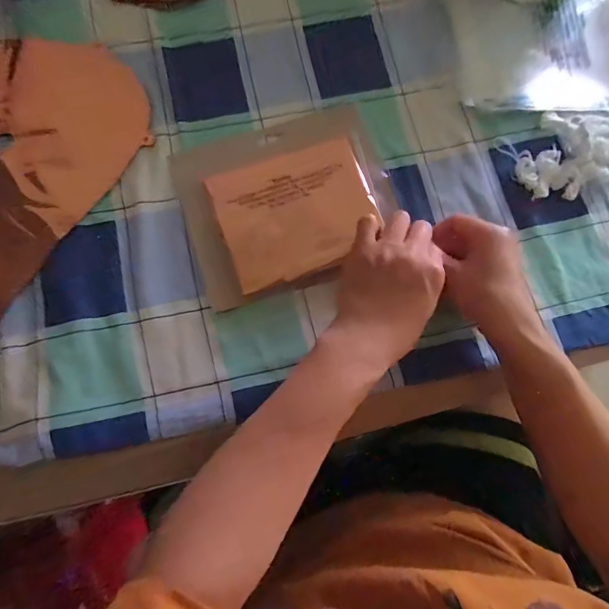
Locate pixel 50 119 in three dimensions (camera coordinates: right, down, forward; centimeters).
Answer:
(-24.0, -17.4, 39.9)

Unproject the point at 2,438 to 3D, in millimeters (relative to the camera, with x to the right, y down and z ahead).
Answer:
(-235, 104, 329)

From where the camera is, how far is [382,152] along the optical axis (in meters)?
0.410

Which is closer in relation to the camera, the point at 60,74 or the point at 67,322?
the point at 67,322

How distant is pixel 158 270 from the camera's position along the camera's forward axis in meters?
0.382

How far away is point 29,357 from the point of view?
35.2 cm

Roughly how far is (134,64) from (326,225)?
0.264 metres

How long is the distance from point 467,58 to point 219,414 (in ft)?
1.420

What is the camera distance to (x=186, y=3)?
1.467 feet

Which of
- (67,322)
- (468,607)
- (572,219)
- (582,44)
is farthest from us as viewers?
(582,44)

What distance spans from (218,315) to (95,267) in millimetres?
121

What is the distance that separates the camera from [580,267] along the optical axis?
1.309ft

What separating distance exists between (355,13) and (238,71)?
0.140 m

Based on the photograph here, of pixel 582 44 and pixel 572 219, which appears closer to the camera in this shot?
pixel 572 219

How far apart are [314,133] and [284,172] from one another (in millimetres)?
51

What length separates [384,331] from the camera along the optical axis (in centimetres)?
30.1

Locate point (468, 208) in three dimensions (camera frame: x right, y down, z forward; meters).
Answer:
(0.159, -0.093, 0.410)

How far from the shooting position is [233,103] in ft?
1.395

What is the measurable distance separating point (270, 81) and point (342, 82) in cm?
7.5

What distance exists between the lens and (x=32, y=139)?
1.270 ft

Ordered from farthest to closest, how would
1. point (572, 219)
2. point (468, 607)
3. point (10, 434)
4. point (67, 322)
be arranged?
point (572, 219)
point (67, 322)
point (10, 434)
point (468, 607)

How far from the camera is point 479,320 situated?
33.7 cm

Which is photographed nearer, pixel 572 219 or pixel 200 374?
pixel 200 374
